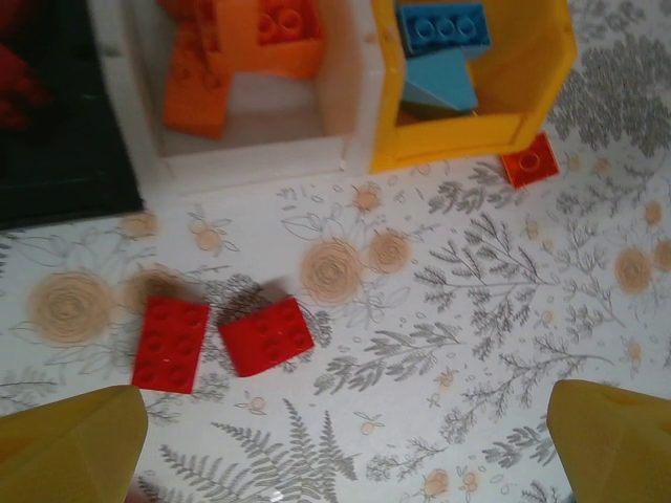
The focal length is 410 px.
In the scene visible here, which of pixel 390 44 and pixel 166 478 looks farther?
pixel 166 478

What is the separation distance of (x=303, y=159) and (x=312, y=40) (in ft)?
0.219

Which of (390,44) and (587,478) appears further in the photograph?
(390,44)

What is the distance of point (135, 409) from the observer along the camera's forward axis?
0.091m

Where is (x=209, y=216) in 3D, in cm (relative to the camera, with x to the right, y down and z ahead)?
(-7.7, -2.1, 24.1)

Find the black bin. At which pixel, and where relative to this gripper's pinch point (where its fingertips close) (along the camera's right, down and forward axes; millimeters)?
(52, 157), offset (-156, -85, 124)

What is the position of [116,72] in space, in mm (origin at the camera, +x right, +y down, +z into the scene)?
(-87, -70, 159)

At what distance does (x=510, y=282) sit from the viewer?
0.301 metres

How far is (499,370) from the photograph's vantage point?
29.4cm

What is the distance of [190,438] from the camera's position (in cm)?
23.3

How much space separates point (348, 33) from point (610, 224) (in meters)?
0.269

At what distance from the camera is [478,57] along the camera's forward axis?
0.284 meters

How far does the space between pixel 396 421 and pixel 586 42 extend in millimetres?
337

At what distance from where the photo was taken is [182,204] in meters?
0.237

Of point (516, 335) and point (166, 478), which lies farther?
point (516, 335)

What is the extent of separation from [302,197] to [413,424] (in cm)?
16.8

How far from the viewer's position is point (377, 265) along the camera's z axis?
0.271 m

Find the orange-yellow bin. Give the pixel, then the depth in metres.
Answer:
[451,140], 0.247 metres

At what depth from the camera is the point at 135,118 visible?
169 mm

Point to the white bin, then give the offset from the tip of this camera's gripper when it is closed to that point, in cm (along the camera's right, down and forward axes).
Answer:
[252, 168], offset (-4.6, -7.7, 11.5)
